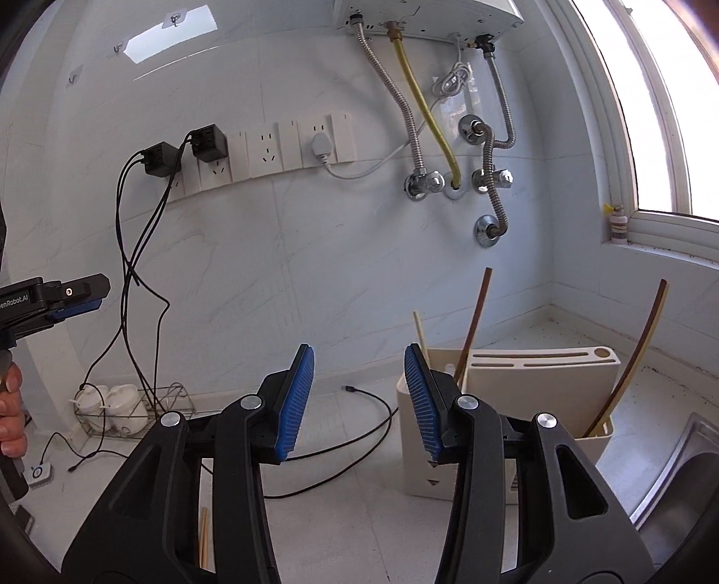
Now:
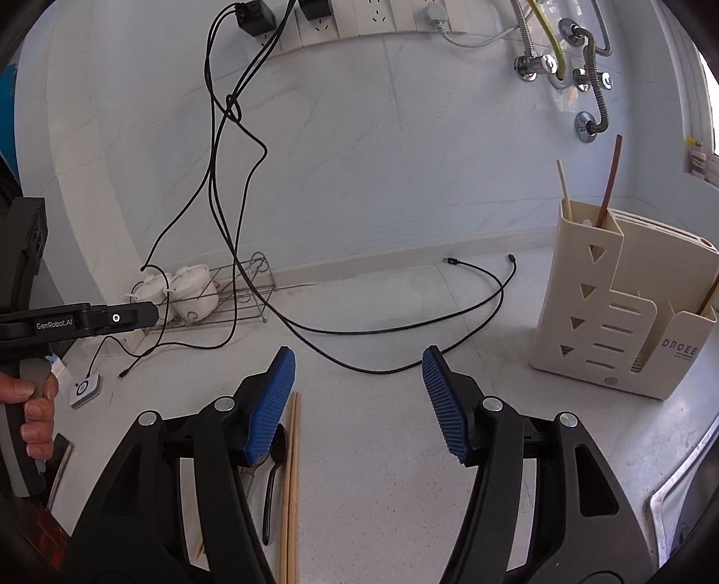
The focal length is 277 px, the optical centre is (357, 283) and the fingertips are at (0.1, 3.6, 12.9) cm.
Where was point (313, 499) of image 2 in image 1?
out of view
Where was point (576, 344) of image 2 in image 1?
[440, 478]
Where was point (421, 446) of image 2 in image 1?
[301, 558]
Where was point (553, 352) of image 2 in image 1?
[423, 484]
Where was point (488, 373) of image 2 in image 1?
[364, 500]
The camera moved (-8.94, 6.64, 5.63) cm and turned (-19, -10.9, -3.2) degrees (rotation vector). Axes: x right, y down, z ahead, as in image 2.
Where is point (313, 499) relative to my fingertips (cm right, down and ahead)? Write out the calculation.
In image 1: out of view, so can't triangulate
Depth by eye ~ 18.4 cm
Right of the camera ~ -3.8 cm
Down from the camera ~ 18.7 cm
From the fingertips = (right, down, depth) - fingertips = (-3.8, 18.7, 18.4) - (0.1, 3.6, 12.9) = (-3.9, 15.1, 5.5) cm
Would the fingertips close on that exact spot? no
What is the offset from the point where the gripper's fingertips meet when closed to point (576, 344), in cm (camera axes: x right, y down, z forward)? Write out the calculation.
In image 1: (440, 478)
Lens distortion: too large to triangulate
Depth by eye ~ 20.1 cm
Right of the camera ~ 21.3 cm
Down from the camera ~ 5.9 cm
From the fingertips = (right, down, depth) - fingertips = (21.3, 5.9, 20.1) - (0.1, 3.6, 12.9) = (21.2, 2.3, 7.2) cm
Would the fingertips close on that exact spot? no
